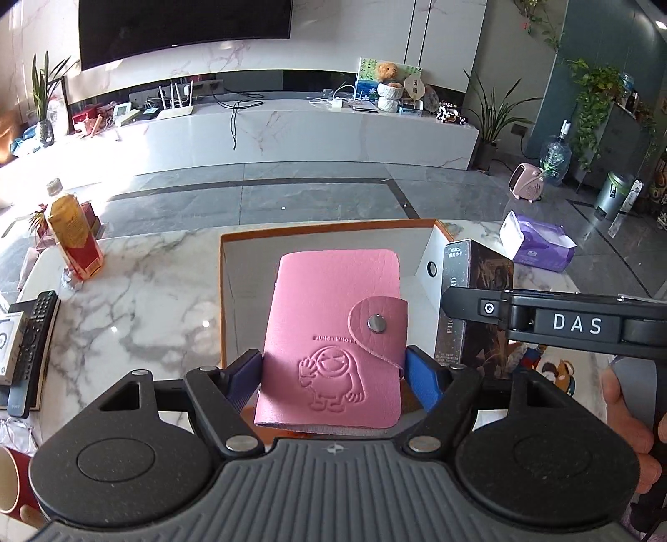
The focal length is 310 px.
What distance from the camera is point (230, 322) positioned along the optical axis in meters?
0.36

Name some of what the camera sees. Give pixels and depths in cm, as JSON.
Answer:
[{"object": "open white box", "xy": [325, 238], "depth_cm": 39.1}, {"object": "pink card wallet", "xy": [334, 334], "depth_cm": 14.1}]

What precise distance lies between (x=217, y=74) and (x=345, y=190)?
102.6 cm

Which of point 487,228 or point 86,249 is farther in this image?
point 487,228

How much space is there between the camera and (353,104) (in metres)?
1.57

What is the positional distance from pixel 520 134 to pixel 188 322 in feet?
8.70

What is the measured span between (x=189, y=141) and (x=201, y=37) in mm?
584

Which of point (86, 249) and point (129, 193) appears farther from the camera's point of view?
point (129, 193)

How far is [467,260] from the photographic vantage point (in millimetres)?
172

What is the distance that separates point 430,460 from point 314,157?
175.2 centimetres

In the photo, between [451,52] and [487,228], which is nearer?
[487,228]

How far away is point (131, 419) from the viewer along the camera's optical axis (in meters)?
0.06

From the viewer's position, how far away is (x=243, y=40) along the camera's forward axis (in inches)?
49.81

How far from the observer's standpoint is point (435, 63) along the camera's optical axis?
60.47 inches

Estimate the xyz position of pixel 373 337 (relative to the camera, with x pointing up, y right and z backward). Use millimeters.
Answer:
(-26, 17, -137)

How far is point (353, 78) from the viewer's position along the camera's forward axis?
62.75 inches

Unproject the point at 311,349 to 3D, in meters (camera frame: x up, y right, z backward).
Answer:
(-0.032, -0.011, -0.138)

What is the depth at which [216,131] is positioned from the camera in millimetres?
1402
